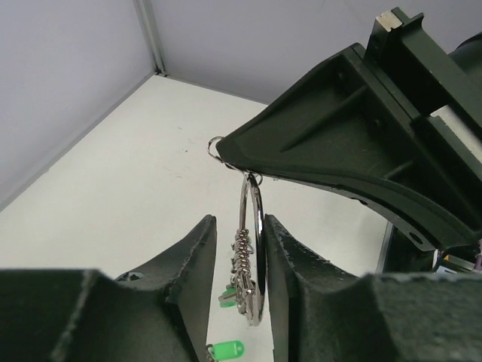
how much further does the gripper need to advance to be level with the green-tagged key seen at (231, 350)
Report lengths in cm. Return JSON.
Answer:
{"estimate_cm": 0.5}
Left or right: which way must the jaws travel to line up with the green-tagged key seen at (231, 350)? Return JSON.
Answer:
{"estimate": "left"}
